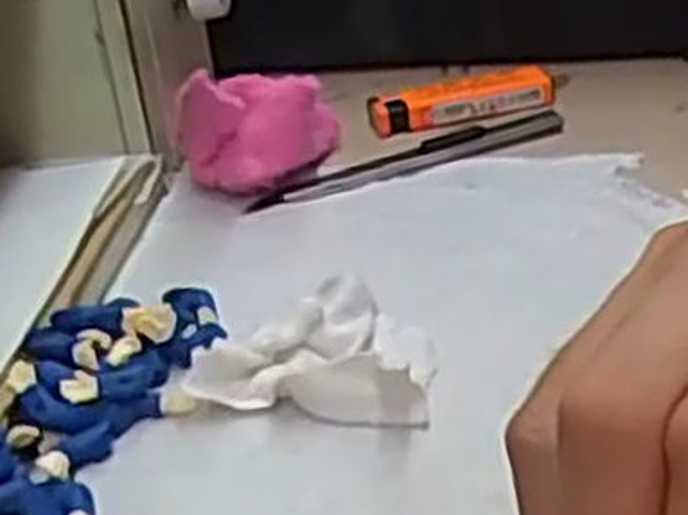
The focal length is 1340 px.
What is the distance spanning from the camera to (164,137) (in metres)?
0.554

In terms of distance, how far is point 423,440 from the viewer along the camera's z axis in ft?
1.233

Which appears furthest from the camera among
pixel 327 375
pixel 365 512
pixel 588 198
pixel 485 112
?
pixel 485 112

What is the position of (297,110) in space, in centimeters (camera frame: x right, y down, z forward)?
(-1.7, -5.6, 51.7)

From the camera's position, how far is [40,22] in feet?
1.679

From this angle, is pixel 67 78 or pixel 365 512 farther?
pixel 67 78

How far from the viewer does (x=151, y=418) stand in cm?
39.8

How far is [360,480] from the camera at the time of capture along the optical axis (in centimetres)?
36.0

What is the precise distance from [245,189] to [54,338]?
0.137 m

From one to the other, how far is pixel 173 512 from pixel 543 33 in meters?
0.344

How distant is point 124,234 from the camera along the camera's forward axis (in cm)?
48.8

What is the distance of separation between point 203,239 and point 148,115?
67 millimetres

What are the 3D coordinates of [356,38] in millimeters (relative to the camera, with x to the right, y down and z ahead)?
(6, -102, 627)

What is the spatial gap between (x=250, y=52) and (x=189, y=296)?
214 mm

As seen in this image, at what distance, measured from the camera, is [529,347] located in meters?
0.412

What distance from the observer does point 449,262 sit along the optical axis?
0.464 meters

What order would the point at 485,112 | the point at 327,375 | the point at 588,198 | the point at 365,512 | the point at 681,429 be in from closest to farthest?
the point at 681,429 < the point at 365,512 < the point at 327,375 < the point at 588,198 < the point at 485,112

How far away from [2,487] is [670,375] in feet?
0.737

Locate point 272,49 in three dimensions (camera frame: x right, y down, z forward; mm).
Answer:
(-33, -96, 630)

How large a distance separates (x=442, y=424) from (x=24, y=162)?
225mm

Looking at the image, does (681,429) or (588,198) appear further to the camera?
(588,198)

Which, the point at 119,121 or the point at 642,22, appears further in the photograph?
the point at 642,22

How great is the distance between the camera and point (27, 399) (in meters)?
0.388
